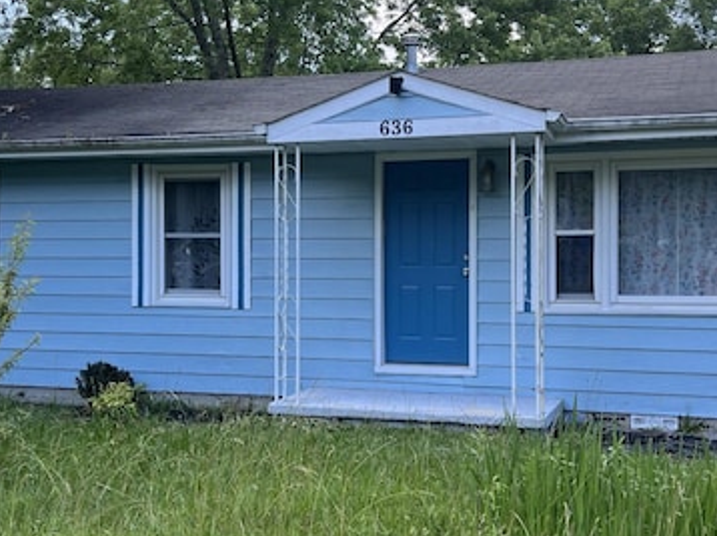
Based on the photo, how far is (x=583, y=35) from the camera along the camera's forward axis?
23741 mm

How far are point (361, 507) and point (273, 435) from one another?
6.58 feet

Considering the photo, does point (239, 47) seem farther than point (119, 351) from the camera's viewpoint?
Yes

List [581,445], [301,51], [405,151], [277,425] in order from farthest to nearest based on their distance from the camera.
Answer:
[301,51] > [405,151] > [277,425] > [581,445]

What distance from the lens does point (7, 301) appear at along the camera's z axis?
527 cm

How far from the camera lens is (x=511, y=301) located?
7687 millimetres

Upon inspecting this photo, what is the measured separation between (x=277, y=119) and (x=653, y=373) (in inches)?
157

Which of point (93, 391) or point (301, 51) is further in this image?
point (301, 51)

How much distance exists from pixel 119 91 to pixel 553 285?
20.8 feet

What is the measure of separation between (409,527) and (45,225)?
6325mm

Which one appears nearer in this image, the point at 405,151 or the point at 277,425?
the point at 277,425

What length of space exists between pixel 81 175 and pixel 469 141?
400 centimetres

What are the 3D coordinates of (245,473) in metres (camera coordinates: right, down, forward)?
(-0.65, 1.18, 5.15)

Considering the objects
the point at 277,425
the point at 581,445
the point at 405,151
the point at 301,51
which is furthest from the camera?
the point at 301,51

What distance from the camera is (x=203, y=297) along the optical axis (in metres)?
8.79

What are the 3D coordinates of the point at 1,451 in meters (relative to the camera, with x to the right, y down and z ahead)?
(-2.10, 1.07, 5.23)

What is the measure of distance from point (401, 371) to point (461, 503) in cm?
382

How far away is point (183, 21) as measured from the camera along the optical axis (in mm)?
23247

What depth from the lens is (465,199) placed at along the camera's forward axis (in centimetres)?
815

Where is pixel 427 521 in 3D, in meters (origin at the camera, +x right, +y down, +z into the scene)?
(0.32, 1.19, 4.21)

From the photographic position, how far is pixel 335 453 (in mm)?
5741

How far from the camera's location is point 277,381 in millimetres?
8000

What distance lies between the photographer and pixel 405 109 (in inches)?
286
